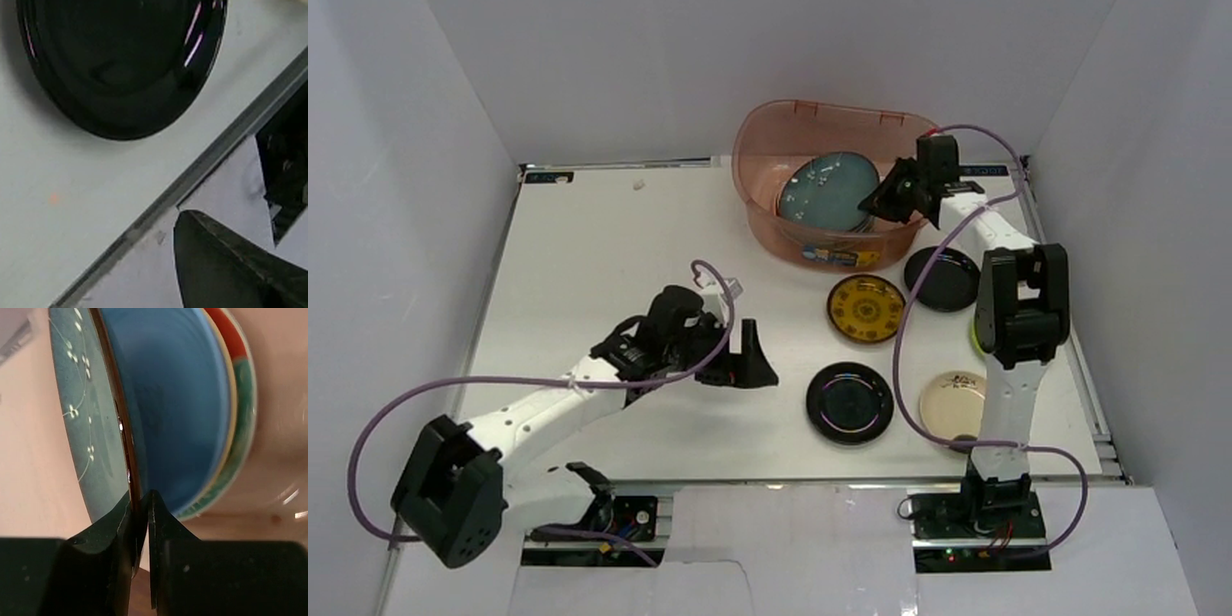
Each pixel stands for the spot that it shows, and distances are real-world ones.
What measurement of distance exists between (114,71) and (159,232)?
0.367ft

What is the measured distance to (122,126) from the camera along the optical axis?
0.981 feet

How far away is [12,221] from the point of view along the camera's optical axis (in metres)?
0.28

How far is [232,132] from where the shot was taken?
16.20 inches

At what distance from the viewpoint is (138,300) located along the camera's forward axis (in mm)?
358

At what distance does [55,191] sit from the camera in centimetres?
29.4

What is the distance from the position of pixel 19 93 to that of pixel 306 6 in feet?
0.89

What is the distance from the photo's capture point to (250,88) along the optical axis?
0.42 metres

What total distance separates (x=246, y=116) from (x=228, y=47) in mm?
57

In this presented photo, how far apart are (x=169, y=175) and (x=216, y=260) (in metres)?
0.24

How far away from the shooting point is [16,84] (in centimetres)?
26.4

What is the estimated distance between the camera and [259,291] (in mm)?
98

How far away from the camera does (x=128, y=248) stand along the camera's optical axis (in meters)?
0.34

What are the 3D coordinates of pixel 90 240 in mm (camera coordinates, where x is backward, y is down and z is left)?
(-320, 49, 36)

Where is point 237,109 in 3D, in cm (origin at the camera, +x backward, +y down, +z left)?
(-40.9, -3.1, -5.5)

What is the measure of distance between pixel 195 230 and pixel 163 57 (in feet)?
0.68

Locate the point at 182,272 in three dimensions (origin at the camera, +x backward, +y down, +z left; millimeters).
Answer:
(-147, 30, -7)

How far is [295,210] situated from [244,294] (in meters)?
0.42
